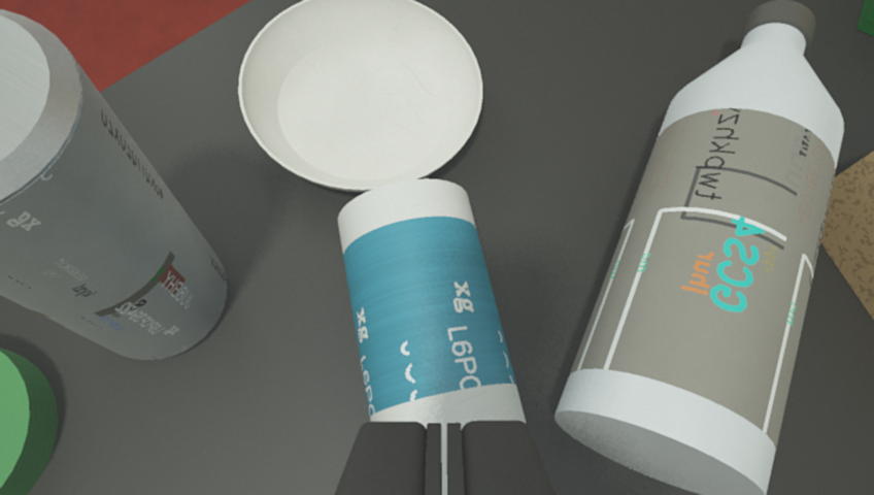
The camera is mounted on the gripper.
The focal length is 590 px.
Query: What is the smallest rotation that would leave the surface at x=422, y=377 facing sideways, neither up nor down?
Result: 71 deg
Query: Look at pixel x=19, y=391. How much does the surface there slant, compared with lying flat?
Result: 0 deg
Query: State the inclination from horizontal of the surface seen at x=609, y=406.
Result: 49 deg
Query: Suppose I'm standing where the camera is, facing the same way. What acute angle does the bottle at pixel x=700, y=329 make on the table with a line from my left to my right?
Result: 65 deg
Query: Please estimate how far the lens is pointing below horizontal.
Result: 67 deg
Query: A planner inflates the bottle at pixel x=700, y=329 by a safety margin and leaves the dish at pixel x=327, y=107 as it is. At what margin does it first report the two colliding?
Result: 7 cm
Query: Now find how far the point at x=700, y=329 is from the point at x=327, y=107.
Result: 19 cm
